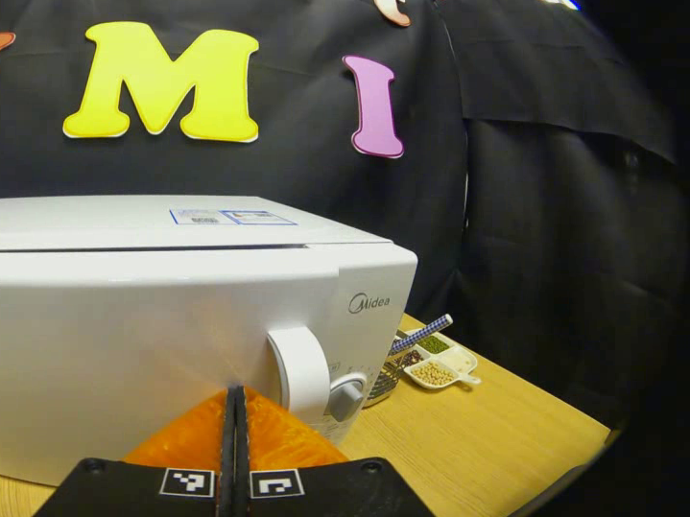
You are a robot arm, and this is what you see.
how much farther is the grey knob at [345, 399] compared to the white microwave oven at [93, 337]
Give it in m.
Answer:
0.097 meters
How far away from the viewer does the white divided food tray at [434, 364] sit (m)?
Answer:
0.434 meters
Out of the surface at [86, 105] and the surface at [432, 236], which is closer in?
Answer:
the surface at [86, 105]
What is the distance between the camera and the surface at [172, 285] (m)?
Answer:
0.096 meters
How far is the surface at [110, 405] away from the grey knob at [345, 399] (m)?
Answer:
0.137 meters
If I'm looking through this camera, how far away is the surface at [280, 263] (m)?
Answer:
0.127 meters
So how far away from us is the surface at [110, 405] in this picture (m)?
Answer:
0.092 meters
